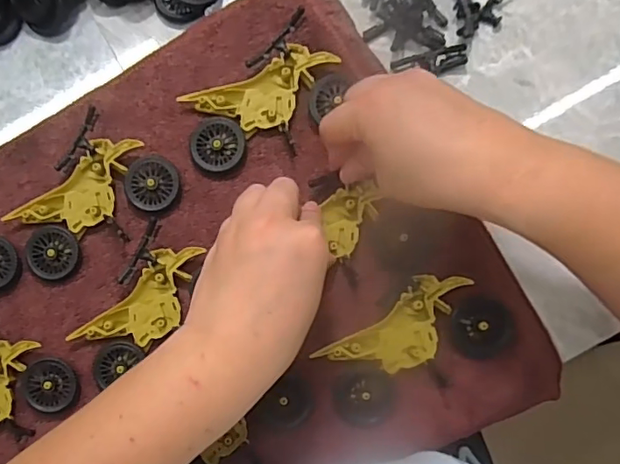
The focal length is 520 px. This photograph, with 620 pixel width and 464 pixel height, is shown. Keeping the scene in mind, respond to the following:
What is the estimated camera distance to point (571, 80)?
0.407m

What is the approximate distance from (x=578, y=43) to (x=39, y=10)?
1.224 feet

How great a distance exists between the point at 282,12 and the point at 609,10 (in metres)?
0.218

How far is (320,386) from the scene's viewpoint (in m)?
0.333

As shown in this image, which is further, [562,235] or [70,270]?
[70,270]

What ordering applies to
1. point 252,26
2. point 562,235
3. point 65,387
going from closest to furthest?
point 562,235, point 65,387, point 252,26

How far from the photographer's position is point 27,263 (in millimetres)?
335

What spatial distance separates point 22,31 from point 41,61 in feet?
0.090

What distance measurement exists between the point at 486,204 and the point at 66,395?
0.897 ft

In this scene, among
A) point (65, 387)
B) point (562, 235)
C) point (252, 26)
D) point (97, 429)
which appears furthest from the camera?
point (252, 26)

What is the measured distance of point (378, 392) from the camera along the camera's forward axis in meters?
0.335

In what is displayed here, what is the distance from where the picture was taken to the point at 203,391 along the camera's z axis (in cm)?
24.0

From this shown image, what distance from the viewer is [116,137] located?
366mm

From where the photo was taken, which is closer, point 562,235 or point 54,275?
point 562,235

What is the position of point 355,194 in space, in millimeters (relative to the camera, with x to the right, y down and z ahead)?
(27, -21, 364)

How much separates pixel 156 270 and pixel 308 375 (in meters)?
0.122

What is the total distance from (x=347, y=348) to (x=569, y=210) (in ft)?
0.468

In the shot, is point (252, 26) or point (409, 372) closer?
point (409, 372)

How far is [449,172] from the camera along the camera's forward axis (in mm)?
280

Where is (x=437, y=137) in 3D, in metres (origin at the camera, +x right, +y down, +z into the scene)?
(0.059, -0.043, 0.283)

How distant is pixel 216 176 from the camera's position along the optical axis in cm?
36.6

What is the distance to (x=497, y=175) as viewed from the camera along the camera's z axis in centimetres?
27.3

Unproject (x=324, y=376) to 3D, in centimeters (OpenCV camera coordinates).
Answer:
(0.8, 9.5, 33.4)
